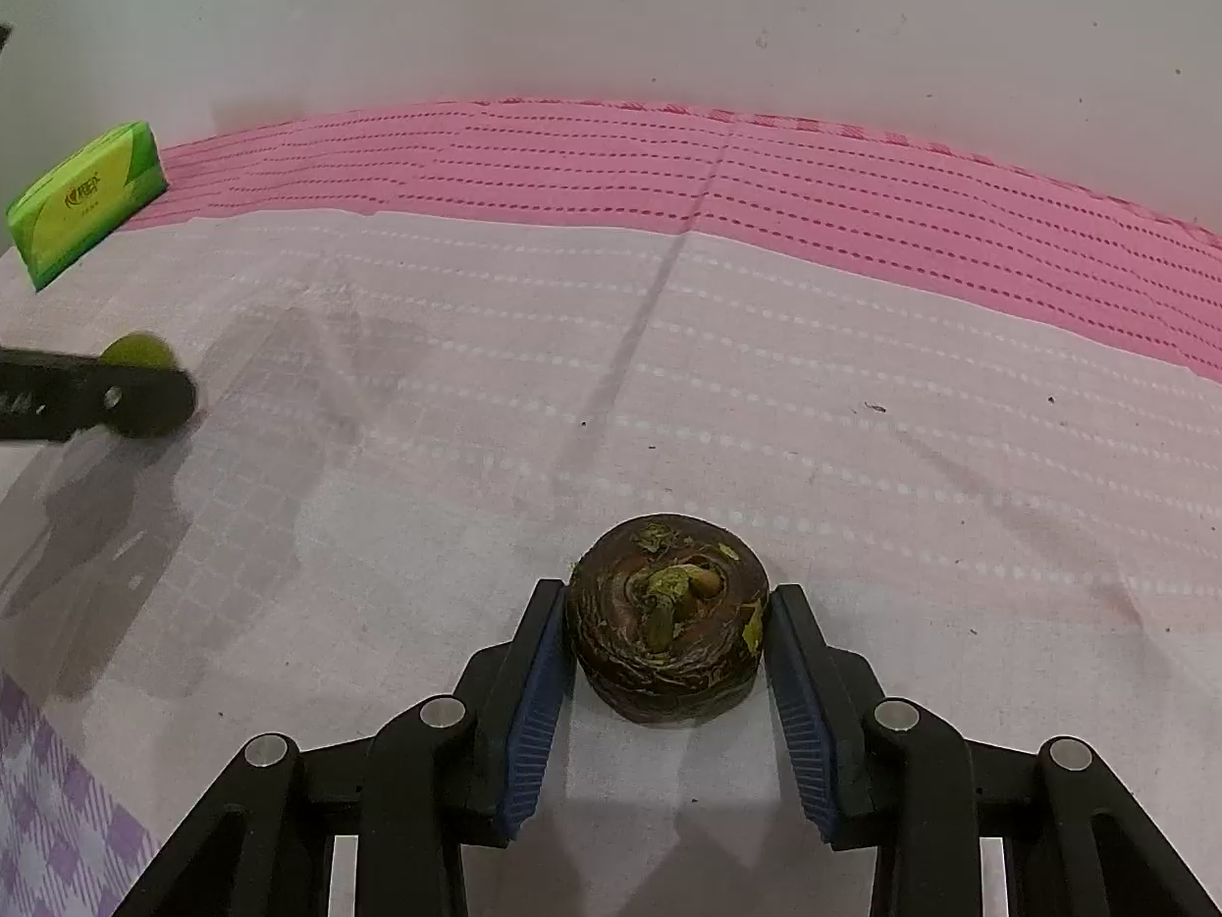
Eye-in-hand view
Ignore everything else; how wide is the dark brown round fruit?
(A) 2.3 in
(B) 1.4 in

(B)

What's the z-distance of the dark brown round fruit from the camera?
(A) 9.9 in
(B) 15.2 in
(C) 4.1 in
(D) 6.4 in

(C)

